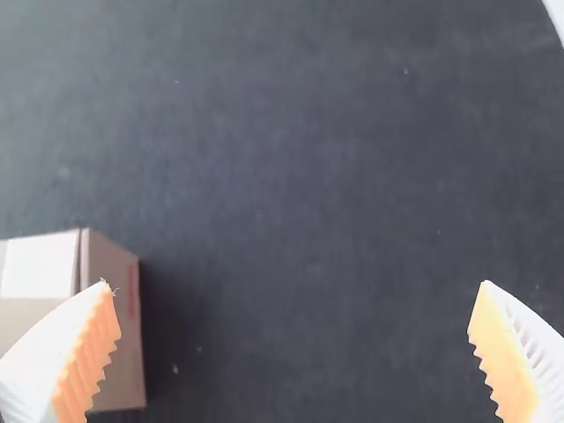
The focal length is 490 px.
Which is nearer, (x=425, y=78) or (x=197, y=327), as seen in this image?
(x=197, y=327)

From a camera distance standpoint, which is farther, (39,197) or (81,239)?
(39,197)

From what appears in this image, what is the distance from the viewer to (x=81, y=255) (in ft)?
0.991

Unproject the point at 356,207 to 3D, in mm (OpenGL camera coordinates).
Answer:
(53, 11, -382)

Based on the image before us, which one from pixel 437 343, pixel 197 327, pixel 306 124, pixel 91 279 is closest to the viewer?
pixel 91 279

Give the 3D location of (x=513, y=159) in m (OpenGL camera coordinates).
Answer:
(0.194, 0.055, -0.376)

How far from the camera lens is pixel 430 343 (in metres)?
0.340

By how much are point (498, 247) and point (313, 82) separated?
0.218m

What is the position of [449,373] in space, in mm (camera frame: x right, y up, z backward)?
(121, -113, -330)

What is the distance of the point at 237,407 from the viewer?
0.344 metres

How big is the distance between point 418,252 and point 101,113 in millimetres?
330

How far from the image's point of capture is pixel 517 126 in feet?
1.264

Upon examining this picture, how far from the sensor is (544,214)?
0.357 metres

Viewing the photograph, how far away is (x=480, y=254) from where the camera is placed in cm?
35.6

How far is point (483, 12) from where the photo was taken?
432 mm

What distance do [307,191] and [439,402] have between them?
19.9 cm

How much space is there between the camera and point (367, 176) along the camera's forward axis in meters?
0.389

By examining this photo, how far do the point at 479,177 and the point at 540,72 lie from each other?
0.485 feet

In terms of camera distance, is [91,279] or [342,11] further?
[342,11]

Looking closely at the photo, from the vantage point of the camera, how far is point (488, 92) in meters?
0.400

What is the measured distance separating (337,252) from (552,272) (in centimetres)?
18.1

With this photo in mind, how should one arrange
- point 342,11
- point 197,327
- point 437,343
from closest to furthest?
1. point 437,343
2. point 197,327
3. point 342,11

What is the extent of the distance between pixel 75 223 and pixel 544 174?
16.76 inches
